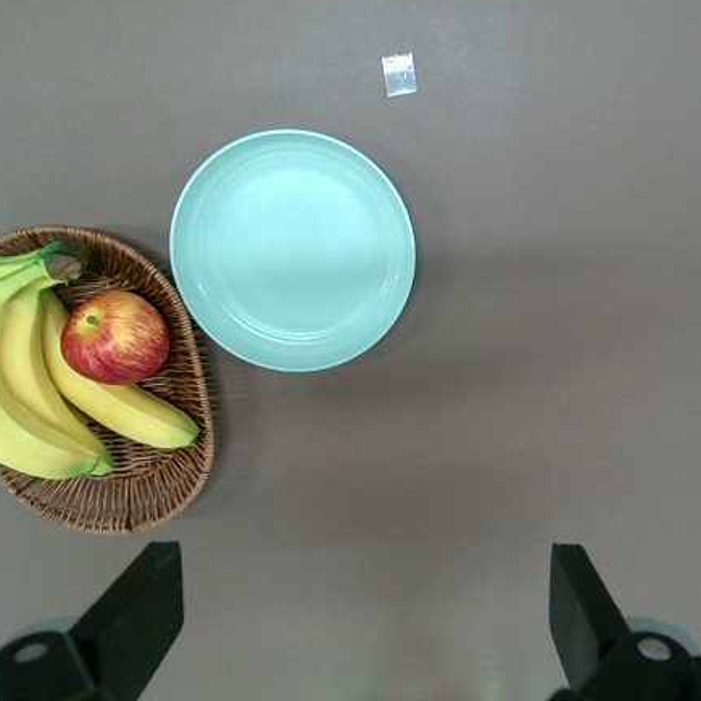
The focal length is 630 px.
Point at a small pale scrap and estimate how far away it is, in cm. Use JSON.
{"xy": [400, 79], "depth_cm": 49.2}
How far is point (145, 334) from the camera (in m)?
0.494
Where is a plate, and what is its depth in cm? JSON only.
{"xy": [294, 253], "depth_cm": 52.5}
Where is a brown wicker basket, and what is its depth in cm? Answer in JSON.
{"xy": [150, 484], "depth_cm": 57.4}
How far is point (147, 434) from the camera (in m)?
0.523
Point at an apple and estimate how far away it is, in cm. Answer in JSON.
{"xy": [115, 339], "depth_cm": 47.9}
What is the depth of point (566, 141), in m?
0.505
